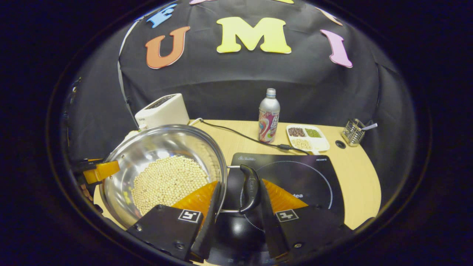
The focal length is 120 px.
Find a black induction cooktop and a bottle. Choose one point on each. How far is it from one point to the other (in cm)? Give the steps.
Black induction cooktop: at (295, 177), depth ≈ 22.5 cm
Bottle: at (268, 116), depth ≈ 34.4 cm
Gap across the image ≈ 17.3 cm
Depth gap = 34.4 − 22.5 = 11.9 cm
Distance = √(gap across the image² + depth gap²) = √(17.3² + 11.9²) = 21.0 cm
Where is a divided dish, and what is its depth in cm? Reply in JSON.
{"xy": [308, 133], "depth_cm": 41.5}
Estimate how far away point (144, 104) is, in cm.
62.1
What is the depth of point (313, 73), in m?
0.43
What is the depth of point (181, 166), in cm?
21.1
